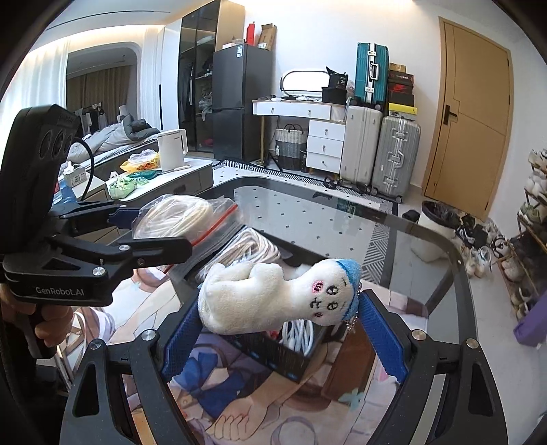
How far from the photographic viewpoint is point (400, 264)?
1.133ft

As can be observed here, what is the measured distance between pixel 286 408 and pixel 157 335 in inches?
6.30

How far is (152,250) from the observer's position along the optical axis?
112mm

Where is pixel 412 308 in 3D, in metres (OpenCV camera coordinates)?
(0.190, 0.105, 0.255)

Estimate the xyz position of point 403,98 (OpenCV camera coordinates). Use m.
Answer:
(1.019, -1.179, 1.281)

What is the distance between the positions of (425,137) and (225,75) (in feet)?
7.395

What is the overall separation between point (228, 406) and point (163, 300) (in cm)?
16.7

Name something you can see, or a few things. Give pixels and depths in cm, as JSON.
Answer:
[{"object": "black box", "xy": [273, 352], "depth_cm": 15.7}]

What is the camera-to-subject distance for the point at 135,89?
225.3cm

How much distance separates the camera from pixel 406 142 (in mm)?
1363

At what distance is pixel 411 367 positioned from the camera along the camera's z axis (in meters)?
0.053

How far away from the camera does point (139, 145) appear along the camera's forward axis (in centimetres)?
136.8

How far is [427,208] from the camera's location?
3.254 feet

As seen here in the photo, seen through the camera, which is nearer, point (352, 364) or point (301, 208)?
point (352, 364)

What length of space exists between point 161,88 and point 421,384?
3.797 meters

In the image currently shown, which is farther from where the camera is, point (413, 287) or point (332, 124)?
point (332, 124)

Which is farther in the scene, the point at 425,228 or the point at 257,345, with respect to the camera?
the point at 425,228

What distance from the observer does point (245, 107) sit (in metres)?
1.908
